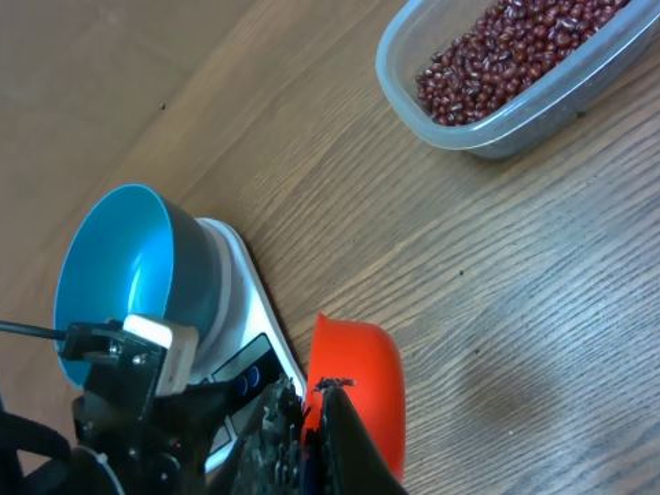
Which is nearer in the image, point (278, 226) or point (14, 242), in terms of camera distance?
point (278, 226)

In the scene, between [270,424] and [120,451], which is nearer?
[270,424]

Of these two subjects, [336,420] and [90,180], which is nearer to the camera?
[336,420]

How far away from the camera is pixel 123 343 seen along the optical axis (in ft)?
0.836

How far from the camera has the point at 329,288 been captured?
356mm

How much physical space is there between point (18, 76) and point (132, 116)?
127 millimetres

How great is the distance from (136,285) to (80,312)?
5.4 centimetres

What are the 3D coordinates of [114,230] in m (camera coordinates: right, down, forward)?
(-0.199, -0.016, 0.406)

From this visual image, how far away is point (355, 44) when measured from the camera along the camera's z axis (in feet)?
1.330

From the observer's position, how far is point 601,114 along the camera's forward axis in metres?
0.274

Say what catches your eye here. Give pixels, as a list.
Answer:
- orange scoop (362, 378)

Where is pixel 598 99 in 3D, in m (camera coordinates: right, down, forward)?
(0.165, -0.091, 0.277)

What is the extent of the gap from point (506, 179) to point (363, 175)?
11.2cm

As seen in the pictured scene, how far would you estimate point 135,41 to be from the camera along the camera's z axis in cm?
49.5

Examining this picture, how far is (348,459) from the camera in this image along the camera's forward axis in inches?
2.46

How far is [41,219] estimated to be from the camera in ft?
2.082

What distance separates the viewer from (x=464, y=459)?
0.889 feet

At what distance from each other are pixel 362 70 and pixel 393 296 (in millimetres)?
204
